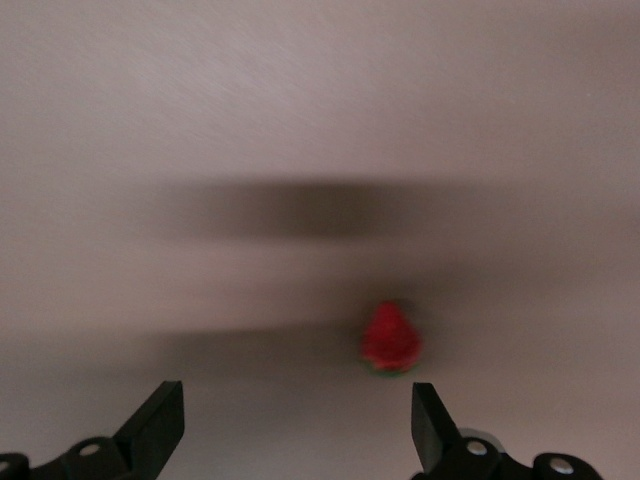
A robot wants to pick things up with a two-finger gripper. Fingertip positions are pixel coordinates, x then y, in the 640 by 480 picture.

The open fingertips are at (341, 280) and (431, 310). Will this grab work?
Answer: No

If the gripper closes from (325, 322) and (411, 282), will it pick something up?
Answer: No

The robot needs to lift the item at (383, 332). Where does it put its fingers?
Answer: [[343, 353], [425, 311]]

